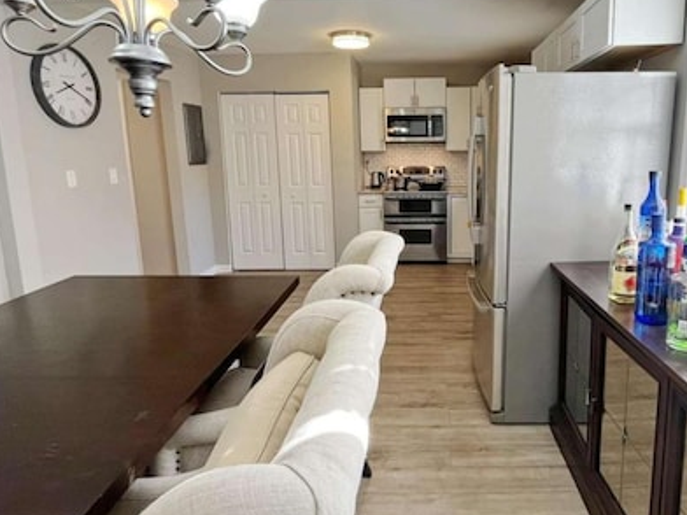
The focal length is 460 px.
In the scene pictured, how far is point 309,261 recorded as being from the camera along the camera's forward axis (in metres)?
5.55

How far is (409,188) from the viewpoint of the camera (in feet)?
17.9

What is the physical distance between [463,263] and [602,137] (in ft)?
11.7

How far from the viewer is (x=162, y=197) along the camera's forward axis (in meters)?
5.02

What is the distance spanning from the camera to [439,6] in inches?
123

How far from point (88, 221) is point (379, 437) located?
2724 millimetres

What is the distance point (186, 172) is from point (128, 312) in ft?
10.9

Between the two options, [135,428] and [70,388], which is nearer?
[135,428]

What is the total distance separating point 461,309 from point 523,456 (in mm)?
1965

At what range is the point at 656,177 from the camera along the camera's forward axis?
150 cm

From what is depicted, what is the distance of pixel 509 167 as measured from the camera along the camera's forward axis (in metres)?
1.99

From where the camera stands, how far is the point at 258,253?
18.5 feet

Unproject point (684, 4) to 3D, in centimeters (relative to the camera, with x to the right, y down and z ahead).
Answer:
(152, -113, 176)

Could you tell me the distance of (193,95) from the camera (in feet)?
16.9

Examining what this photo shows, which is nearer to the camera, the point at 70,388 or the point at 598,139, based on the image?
the point at 70,388

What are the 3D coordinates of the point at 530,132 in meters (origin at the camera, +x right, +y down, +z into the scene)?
(0.85, -0.57, 1.94)

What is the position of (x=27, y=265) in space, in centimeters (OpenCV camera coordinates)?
(-189, 3, 327)

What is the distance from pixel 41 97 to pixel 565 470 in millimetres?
3733

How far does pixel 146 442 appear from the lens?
107 centimetres

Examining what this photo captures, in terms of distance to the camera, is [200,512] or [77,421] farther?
[77,421]

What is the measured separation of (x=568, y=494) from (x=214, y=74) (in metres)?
5.07

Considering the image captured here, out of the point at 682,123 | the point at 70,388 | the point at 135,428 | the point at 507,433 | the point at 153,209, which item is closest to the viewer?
the point at 135,428

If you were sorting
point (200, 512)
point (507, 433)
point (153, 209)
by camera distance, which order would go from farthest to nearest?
1. point (153, 209)
2. point (507, 433)
3. point (200, 512)
